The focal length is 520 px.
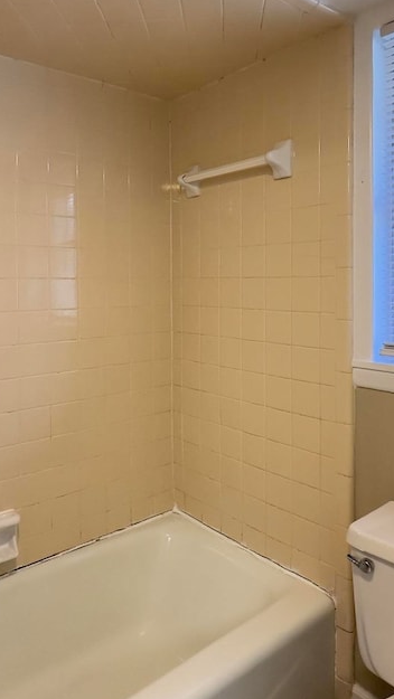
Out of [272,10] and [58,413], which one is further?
[58,413]

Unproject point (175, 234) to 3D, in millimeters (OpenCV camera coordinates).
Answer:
(-92, -494, 2128)

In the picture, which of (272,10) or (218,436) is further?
(218,436)

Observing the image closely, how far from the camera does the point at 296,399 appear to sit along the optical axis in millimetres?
1738

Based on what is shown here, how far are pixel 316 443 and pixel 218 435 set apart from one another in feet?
1.54

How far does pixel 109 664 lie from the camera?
1.91 meters

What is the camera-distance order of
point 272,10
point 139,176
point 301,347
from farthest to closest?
point 139,176, point 301,347, point 272,10

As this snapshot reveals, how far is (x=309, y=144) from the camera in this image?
1.58 m

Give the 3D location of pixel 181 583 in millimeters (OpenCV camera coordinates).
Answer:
(-58, 869, 2065)

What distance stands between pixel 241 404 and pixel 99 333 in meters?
0.60

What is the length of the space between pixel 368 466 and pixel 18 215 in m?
1.37

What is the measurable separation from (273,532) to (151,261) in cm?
112

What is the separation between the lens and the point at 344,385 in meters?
1.58

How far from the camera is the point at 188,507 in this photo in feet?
7.44

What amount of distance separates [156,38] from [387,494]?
60.3 inches

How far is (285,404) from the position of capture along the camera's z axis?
1774mm

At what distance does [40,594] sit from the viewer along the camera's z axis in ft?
6.04

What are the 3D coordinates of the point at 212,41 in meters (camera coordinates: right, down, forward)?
(0.05, -0.98, 1.54)

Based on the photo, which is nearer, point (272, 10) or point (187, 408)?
point (272, 10)

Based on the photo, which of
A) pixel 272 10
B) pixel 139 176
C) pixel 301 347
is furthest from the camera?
pixel 139 176

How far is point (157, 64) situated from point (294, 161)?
60cm

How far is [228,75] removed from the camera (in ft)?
5.91

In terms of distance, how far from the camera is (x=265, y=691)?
150cm
